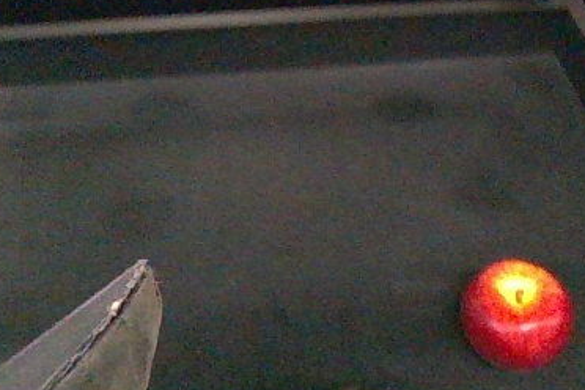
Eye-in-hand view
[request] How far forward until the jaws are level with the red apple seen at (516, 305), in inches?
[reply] 9.9 in.
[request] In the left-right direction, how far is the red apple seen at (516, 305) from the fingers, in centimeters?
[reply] 10.7 cm to the right.
